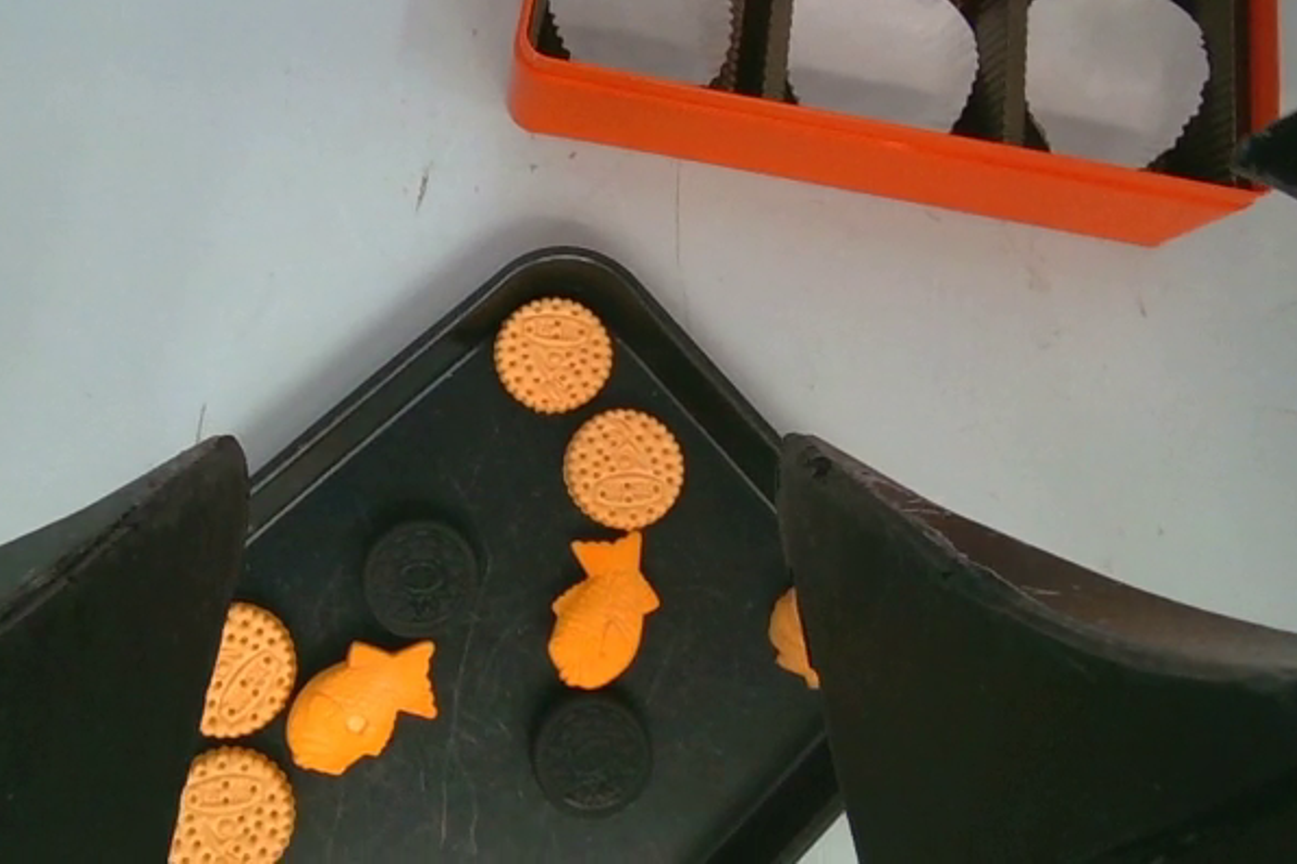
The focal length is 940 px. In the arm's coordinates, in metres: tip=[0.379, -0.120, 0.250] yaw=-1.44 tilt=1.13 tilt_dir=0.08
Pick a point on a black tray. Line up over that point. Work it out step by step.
Black tray: at (429, 445)
Spot straight below the gripper: (464, 531)
Gap right in the picture ≈ -0.014 m
Gap up in the picture ≈ 0.036 m
Picture right, in the arm's axes = (cos(yaw), sin(yaw)) = (cos(-1.44), sin(-1.44)) = (0.130, -0.991)
Picture up, in the arm's axes = (-sin(yaw), cos(yaw)) = (0.991, 0.130)
Move = gap right × picture right + gap up × picture up = -0.014 × (0.130, -0.991) + 0.036 × (0.991, 0.130) = (0.034, 0.019) m
New position = tip + move = (0.379, -0.120) + (0.034, 0.019) = (0.413, -0.101) m
Distance to move = √(0.034² + 0.019²) = 0.039 m
Lined up already (within 0.02 m)? 0.039 ≥ 0.02, so no
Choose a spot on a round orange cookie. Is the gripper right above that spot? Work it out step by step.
Round orange cookie: at (621, 449)
Spot straight below the gripper: (464, 531)
Gap right in the picture ≈ 0.064 m
Gap up in the picture ≈ 0.033 m
Picture right, in the arm's axes = (cos(yaw), sin(yaw)) = (cos(-1.44), sin(-1.44)) = (0.130, -0.991)
Picture up, in the arm's axes = (-sin(yaw), cos(yaw)) = (0.991, 0.130)
Move = gap right × picture right + gap up × picture up = 0.064 × (0.130, -0.991) + 0.033 × (0.991, 0.130) = (0.041, -0.059) m
New position = tip + move = (0.379, -0.120) + (0.041, -0.059) = (0.420, -0.179) m
Distance to move = √(0.041² + (-0.059)²) = 0.072 m
Lined up (within 0.02 m)? 0.072 ≥ 0.02, so no
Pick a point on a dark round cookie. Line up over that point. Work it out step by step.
Dark round cookie: at (588, 749)
Spot straight below the gripper: (464, 531)
Gap right in the picture ≈ 0.048 m
Gap up in the picture ≈ -0.082 m
Picture right, in the arm's axes = (cos(yaw), sin(yaw)) = (cos(-1.44), sin(-1.44)) = (0.130, -0.991)
Picture up, in the arm's axes = (-sin(yaw), cos(yaw)) = (0.991, 0.130)
Move = gap right × picture right + gap up × picture up = 0.048 × (0.130, -0.991) + (-0.082) × (0.991, 0.130) = (-0.075, -0.058) m
New position = tip + move = (0.379, -0.120) + (-0.075, -0.058) = (0.304, -0.178) m
Distance to move = √((-0.075)² + (-0.058)²) = 0.095 m
Lined up already (within 0.02 m)? 0.095 ≥ 0.02, so no
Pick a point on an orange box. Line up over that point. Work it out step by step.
Orange box: at (595, 103)
Spot straight below the gripper: (464, 531)
Gap right in the picture ≈ 0.051 m
Gap up in the picture ≈ 0.171 m
Picture right, in the arm's axes = (cos(yaw), sin(yaw)) = (cos(-1.44), sin(-1.44)) = (0.130, -0.991)
Picture up, in the arm's axes = (-sin(yaw), cos(yaw)) = (0.991, 0.130)
Move = gap right × picture right + gap up × picture up = 0.051 × (0.130, -0.991) + 0.171 × (0.991, 0.130) = (0.176, -0.028) m
New position = tip + move = (0.379, -0.120) + (0.176, -0.028) = (0.555, -0.148) m
Distance to move = √(0.176² + (-0.028)²) = 0.178 m
Lined up already (within 0.02 m)? 0.178 ≥ 0.02, so no
